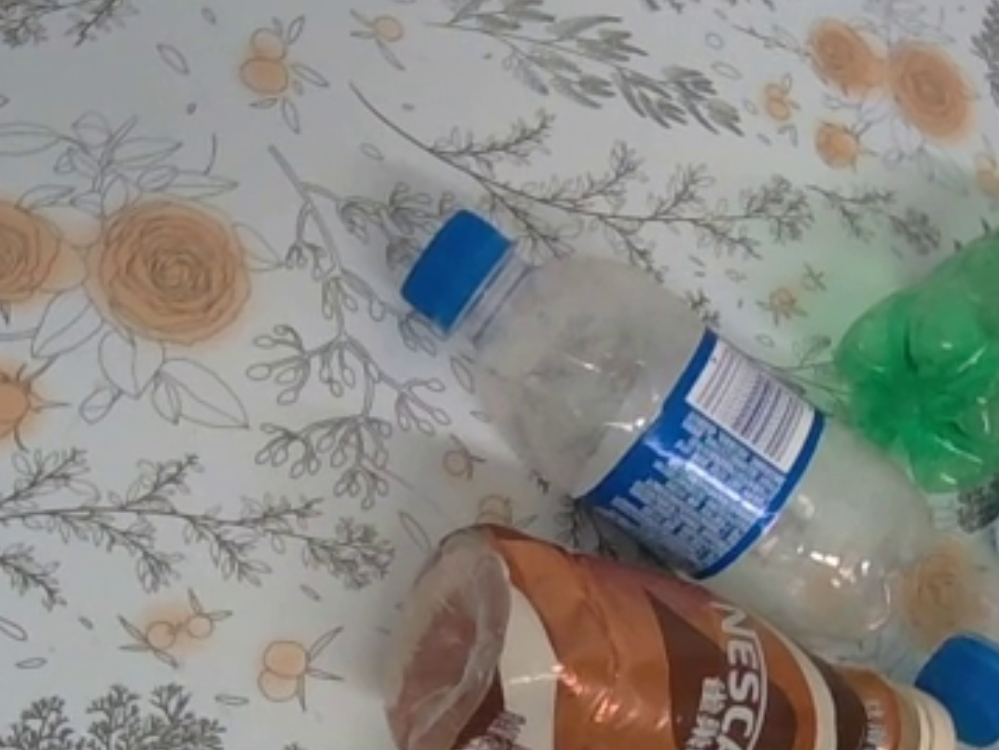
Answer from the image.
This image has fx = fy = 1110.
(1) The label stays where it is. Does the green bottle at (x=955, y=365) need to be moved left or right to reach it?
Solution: left
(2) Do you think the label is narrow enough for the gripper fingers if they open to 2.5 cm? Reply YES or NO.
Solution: NO
